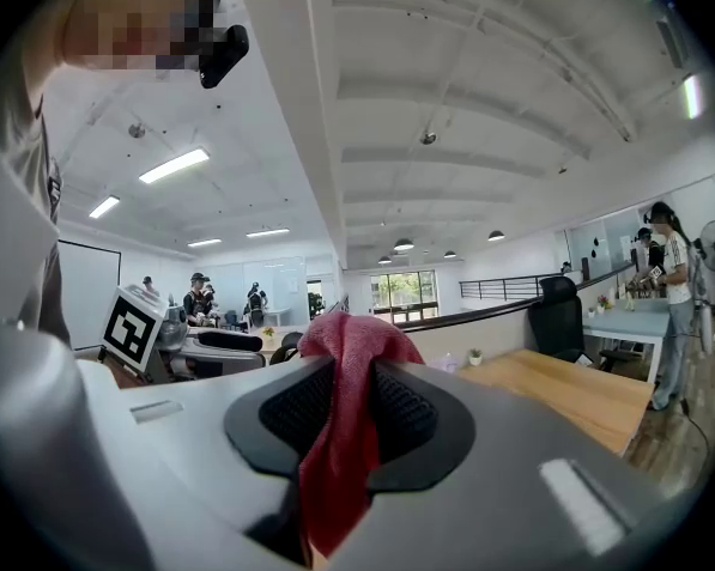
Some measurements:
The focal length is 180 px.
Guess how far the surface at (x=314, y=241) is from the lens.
~5.60 m
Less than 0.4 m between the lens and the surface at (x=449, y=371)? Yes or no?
No
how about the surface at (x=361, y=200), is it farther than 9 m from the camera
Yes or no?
No
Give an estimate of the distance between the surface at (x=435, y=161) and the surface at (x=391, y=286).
~5.22 m
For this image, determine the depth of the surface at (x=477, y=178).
~3.73 m
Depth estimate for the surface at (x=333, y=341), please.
~0.11 m
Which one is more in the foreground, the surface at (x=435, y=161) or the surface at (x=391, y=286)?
The surface at (x=435, y=161)
